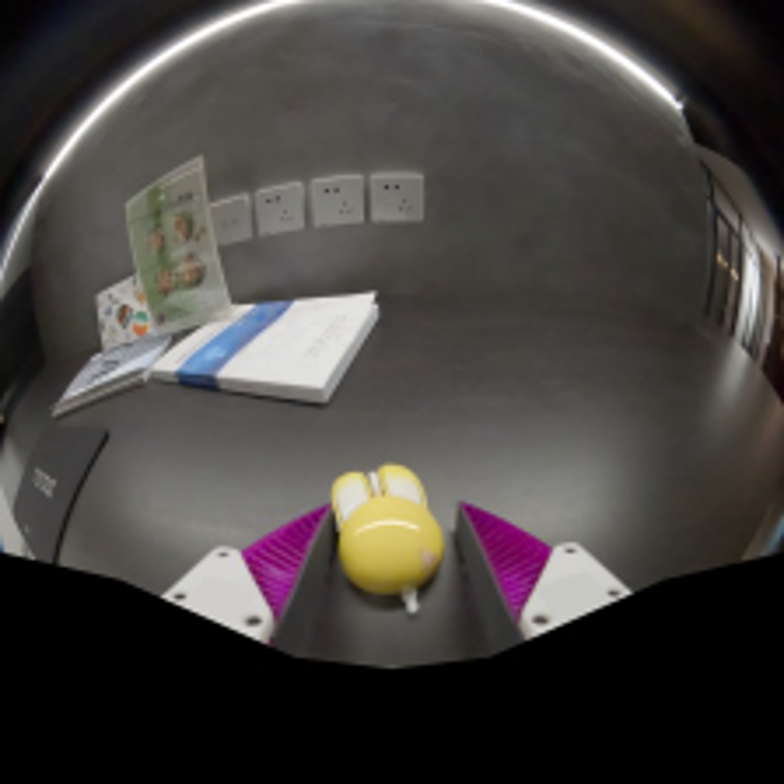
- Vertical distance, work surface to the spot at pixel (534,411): 0 cm
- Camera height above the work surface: 19 cm
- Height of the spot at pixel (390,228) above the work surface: 14 cm
